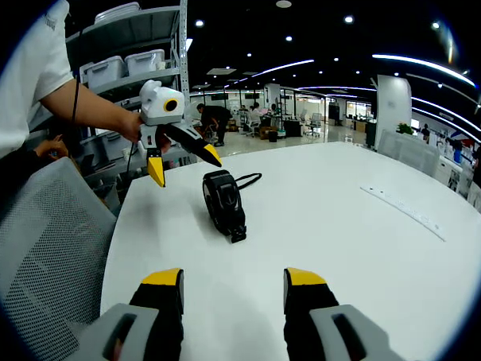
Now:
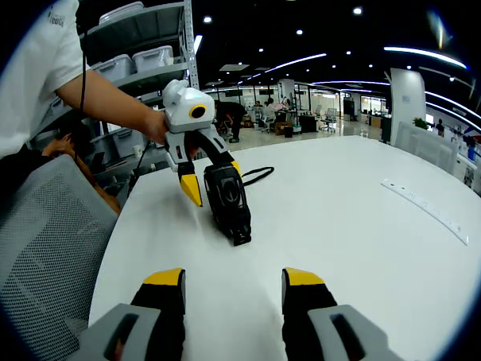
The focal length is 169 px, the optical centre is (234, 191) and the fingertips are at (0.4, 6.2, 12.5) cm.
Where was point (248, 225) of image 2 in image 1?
[243, 225]
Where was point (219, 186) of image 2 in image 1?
[218, 191]
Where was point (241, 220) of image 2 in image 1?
[237, 220]
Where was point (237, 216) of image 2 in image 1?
[234, 216]
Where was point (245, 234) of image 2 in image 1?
[241, 232]
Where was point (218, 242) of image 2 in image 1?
[216, 242]
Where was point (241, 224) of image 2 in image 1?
[237, 224]
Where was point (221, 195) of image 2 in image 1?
[221, 199]
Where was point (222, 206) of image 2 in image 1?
[221, 209]
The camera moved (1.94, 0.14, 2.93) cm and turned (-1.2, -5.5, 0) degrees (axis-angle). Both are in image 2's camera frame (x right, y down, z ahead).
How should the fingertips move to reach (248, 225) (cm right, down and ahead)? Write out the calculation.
Same point in image 1: (243, 225)
Lens distortion: too large to triangulate
Depth by eye ≈ 21.2 cm
Right of the camera = (x − centre x) × depth / focal length = (248 − 234) × 21.2 / 169 = 1.8 cm
Down from the camera = (y − centre y) × depth / focal length = (225 − 191) × 21.2 / 169 = 4.3 cm
From the fingertips = (right, down, depth) − fingertips = (1.8, 4.3, 21.2) − (0.4, 6.2, 12.5) = (1.4, -1.9, 8.7) cm
Between the fingers? no
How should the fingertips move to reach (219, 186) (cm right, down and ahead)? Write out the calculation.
Same point in image 1: (218, 191)
Lens distortion: too large to triangulate
Depth by eye ≈ 20.1 cm
Right of the camera = (x − centre x) × depth / focal length = (219 − 234) × 20.1 / 169 = -1.8 cm
Down from the camera = (y − centre y) × depth / focal length = (186 − 191) × 20.1 / 169 = -0.6 cm
From the fingertips = (right, down, depth) − fingertips = (-1.8, -0.6, 20.1) − (0.4, 6.2, 12.5) = (-2.2, -6.8, 7.6) cm
Between the fingers? no
